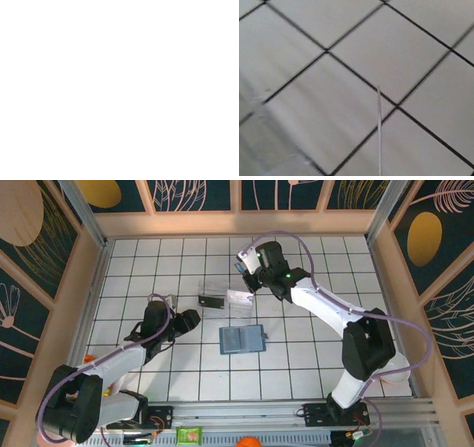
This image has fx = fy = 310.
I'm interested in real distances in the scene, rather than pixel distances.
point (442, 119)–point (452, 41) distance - 10.1 cm.
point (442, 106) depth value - 31.1 cm.
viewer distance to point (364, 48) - 34.3 cm.
